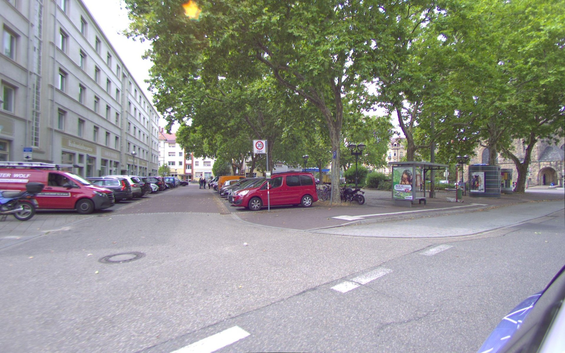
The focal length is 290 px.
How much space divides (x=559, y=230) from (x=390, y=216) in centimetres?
500

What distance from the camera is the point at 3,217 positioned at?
10.4 meters

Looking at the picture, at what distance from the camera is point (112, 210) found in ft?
45.3

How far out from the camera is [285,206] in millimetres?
15448

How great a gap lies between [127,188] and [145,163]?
140ft

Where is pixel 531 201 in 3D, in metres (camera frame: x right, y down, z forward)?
(20.26, 2.18, 23.40)

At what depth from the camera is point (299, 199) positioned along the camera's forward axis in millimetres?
14785

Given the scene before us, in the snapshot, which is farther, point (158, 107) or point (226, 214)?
point (158, 107)

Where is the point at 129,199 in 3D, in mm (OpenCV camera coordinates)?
(-10142, 1756, 19927)

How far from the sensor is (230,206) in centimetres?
1594

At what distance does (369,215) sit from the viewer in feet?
36.3

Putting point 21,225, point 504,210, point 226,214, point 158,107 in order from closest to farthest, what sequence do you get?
point 21,225 → point 226,214 → point 504,210 → point 158,107

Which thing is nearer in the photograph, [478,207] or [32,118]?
[478,207]

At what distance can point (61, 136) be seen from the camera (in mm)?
22911

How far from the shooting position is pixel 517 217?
1303 cm

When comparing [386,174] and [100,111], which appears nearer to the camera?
[100,111]

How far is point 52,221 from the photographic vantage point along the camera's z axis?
9909mm

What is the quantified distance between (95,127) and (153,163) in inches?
1476

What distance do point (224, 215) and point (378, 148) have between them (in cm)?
6755

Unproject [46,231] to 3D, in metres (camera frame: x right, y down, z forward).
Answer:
(-6.47, 1.57, 8.14)

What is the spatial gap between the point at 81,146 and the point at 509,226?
3111 centimetres

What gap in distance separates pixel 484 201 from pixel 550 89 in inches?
425

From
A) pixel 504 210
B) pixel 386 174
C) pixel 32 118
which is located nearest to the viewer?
pixel 504 210
